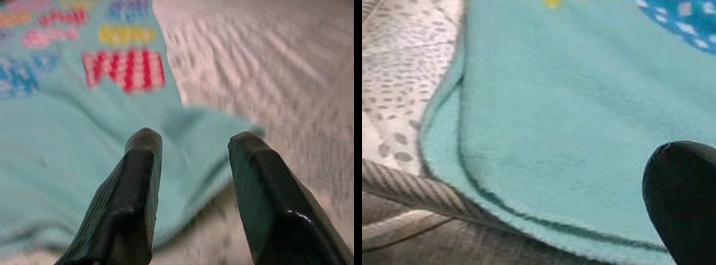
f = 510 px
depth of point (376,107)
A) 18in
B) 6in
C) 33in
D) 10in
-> D
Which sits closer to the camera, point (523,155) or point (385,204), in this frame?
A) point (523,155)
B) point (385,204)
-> B
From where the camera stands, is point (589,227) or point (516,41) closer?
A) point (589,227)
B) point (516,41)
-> A
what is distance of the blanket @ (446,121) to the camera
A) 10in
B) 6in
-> A
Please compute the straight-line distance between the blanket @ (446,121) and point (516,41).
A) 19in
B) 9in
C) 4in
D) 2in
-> C
